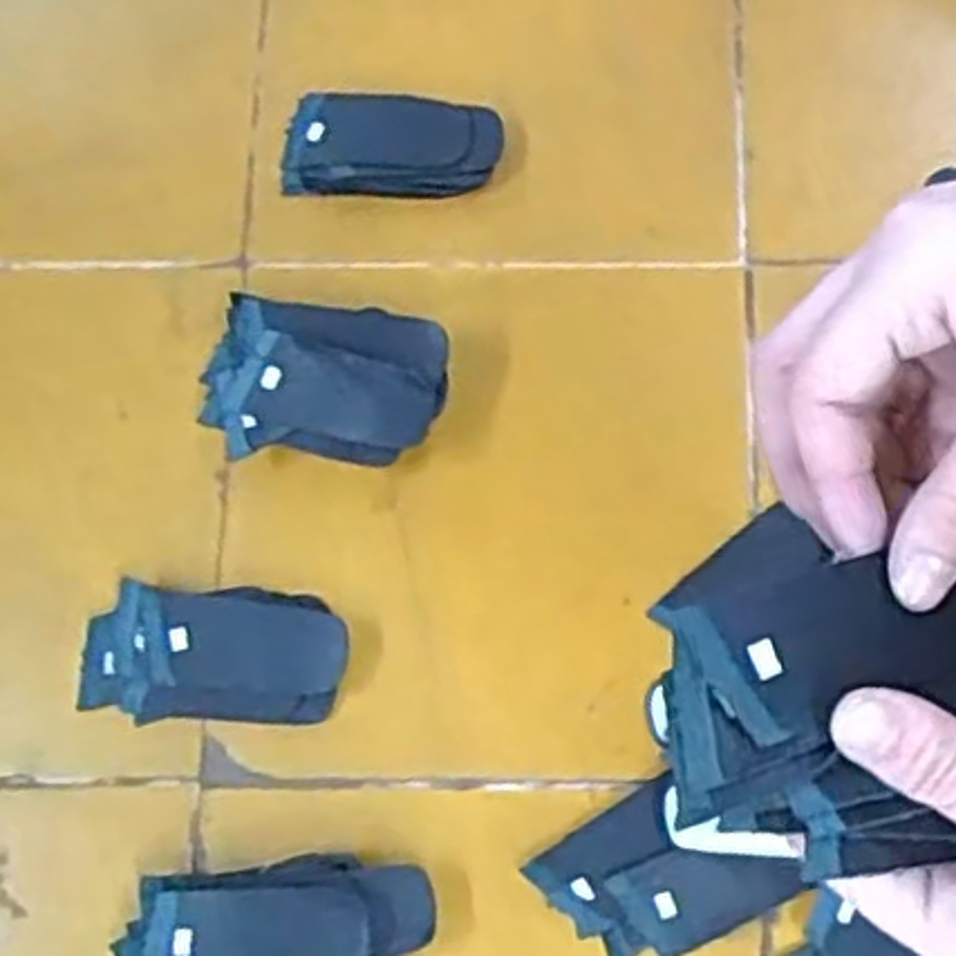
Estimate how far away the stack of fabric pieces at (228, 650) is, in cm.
48.6
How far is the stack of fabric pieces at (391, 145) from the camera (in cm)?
54.3
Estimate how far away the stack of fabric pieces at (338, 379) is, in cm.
50.6
